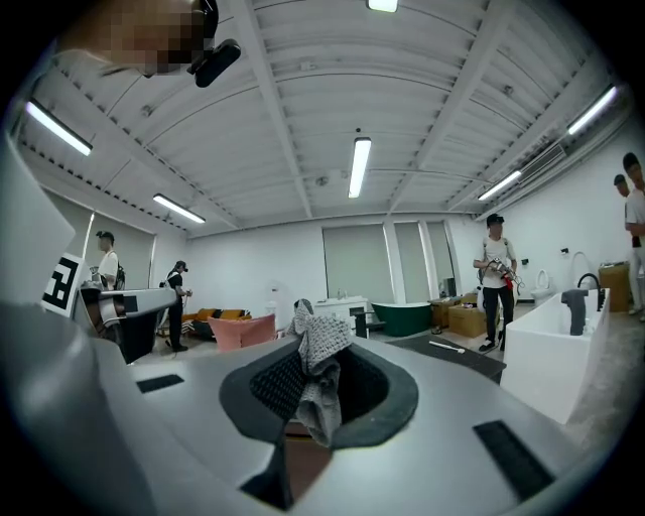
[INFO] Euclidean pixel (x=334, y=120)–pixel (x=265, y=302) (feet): 11.6
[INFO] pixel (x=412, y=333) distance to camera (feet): 8.3
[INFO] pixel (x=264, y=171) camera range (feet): 6.9
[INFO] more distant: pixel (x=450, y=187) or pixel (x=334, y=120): pixel (x=450, y=187)
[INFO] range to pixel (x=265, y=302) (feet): 10.9
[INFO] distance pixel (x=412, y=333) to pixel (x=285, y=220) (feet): 12.0
